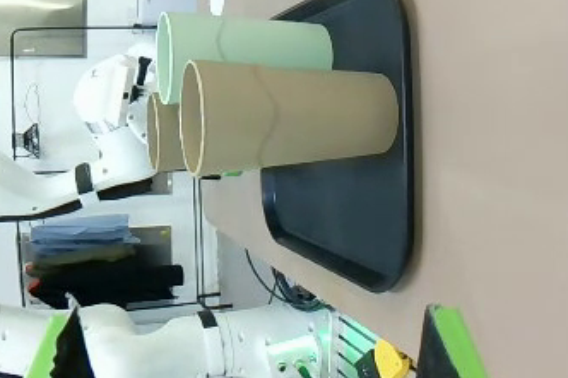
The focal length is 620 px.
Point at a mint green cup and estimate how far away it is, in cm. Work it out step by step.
Location: (289, 45)
Opposite edges: (158, 58), (332, 58)
Size in the image = 332 - 158 = 174 px
Real size: about 16.7 cm
Distance from the camera = focal length * real size / size in the image = 620 * 16.7 / 174 = 59.5 cm
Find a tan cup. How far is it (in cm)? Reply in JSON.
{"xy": [250, 117], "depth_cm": 42.6}
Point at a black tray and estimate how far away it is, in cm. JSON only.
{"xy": [343, 212], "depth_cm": 56.5}
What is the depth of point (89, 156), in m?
4.193
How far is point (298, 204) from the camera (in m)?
0.678
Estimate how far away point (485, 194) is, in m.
0.374
